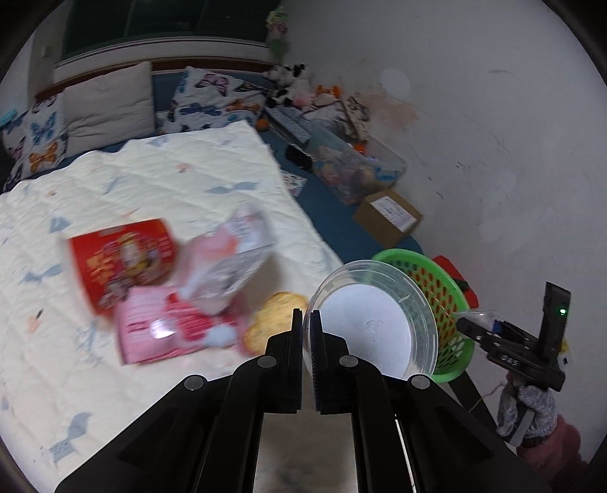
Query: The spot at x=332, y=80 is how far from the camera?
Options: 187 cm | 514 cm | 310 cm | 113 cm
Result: 113 cm
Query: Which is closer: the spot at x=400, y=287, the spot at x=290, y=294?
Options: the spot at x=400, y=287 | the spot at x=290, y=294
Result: the spot at x=400, y=287
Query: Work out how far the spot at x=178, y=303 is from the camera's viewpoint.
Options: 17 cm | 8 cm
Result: 17 cm
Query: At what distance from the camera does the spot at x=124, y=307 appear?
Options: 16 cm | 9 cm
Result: 16 cm
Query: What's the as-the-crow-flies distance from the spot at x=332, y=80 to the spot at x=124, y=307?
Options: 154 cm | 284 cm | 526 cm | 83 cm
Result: 154 cm
